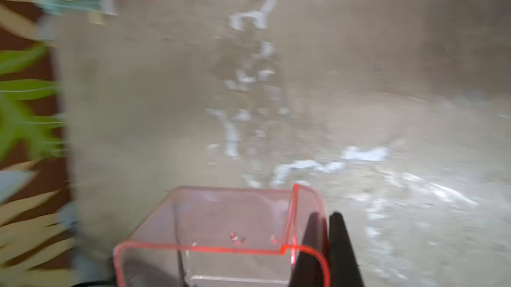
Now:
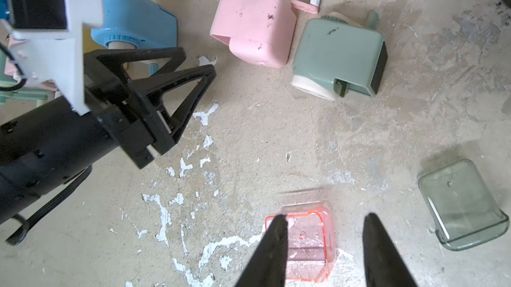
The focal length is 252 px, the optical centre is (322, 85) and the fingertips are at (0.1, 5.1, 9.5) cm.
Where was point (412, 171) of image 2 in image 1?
out of view
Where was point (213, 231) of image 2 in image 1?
[283, 152]
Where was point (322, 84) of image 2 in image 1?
out of view
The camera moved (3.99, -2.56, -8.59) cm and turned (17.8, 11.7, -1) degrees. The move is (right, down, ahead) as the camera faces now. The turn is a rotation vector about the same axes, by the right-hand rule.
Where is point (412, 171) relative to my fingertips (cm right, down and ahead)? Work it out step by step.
In image 1: out of view, so can't triangulate
Depth ≈ 24.3 cm
Right of the camera ≈ 8.7 cm
Down from the camera ≈ 7.7 cm
Offset = (right, down, depth) − fingertips = (8.7, 7.7, 24.3) − (0.1, 5.1, 9.5) = (8.6, 2.6, 14.8) cm
Between the fingers? no
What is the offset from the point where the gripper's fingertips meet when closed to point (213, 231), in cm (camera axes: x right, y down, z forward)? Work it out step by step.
In image 1: (283, 152)
Lens distortion: small, but non-square pixels can throw off triangulation
Depth ≈ 29.1 cm
Right of the camera ≈ -12.6 cm
Down from the camera ≈ 15.7 cm
Offset = (right, down, depth) − fingertips = (-12.6, 15.7, 29.1) − (0.1, 5.1, 9.5) = (-12.7, 10.6, 19.6) cm
Between the fingers? no
